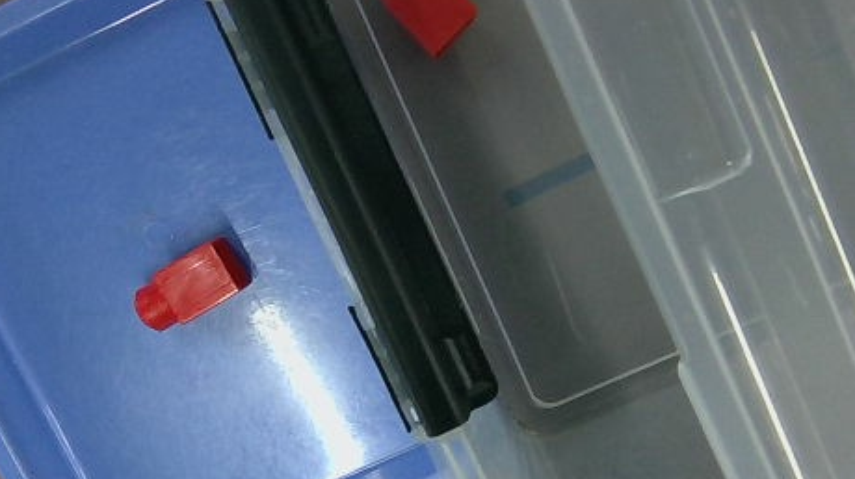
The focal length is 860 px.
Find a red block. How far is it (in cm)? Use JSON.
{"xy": [210, 275], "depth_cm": 45.7}
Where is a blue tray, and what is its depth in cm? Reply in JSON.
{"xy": [45, 155], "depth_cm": 47.4}
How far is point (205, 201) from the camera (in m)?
0.478
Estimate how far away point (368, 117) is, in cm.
31.2
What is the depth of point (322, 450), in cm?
49.8
